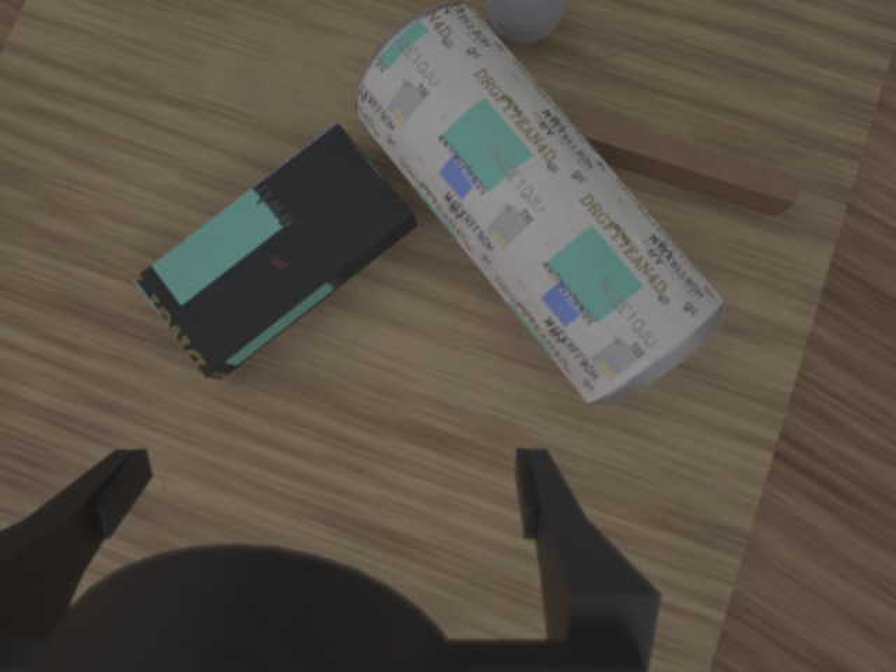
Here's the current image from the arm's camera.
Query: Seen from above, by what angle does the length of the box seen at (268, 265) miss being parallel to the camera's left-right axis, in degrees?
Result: 39
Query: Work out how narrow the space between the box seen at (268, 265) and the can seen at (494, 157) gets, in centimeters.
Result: 0.7
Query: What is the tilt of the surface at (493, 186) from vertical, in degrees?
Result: 63
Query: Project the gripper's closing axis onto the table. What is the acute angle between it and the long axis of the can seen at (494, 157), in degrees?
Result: 52
